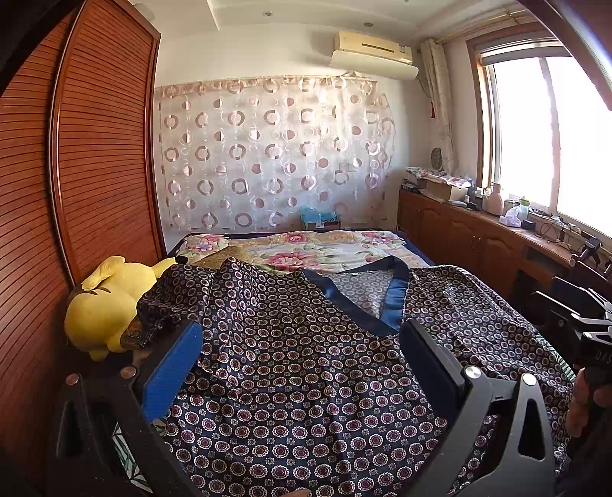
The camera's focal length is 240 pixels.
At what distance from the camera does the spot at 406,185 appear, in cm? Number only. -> 194.5
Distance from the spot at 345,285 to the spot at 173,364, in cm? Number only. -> 38.5
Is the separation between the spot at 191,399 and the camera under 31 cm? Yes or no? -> yes
